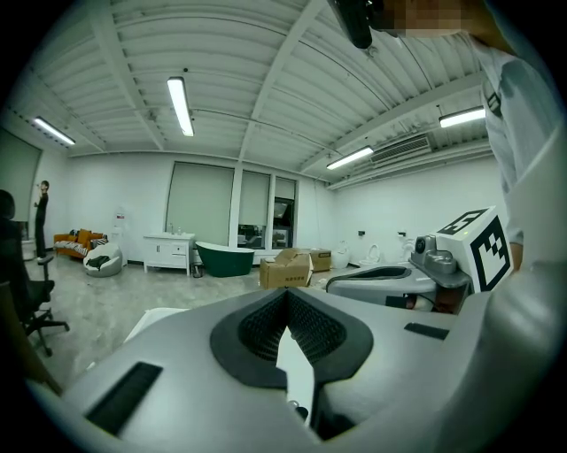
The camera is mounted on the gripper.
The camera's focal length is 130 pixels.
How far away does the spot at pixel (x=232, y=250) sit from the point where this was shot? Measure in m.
2.861 m

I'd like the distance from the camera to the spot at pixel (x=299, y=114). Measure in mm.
1862 mm

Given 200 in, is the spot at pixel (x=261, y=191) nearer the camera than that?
yes

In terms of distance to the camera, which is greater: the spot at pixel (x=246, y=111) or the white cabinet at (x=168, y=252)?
the white cabinet at (x=168, y=252)

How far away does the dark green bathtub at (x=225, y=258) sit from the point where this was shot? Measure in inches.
100.0 in

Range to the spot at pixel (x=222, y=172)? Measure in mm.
3215 mm

